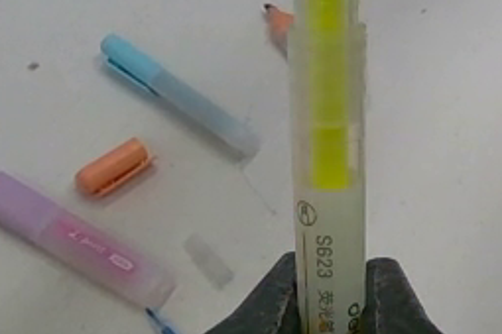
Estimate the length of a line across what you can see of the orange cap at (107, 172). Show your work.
Actual span ≈ 4.3 cm
Edges: (79, 190), (146, 149)
Span in the image = √((146 - 79)² + (190 - 149)²) = 79 px
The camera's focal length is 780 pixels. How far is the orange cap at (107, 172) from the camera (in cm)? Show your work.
Depth = focal length × actual span / span in the image = 780 × 4.3 / 79 = 42.5 cm
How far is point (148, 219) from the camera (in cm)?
43.8
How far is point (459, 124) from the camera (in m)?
0.511
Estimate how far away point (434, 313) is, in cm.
43.5
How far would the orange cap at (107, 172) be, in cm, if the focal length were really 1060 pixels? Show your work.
Depth = focal length × actual span / span in the image = 1060 × 4.3 / 79 = 57.7 cm
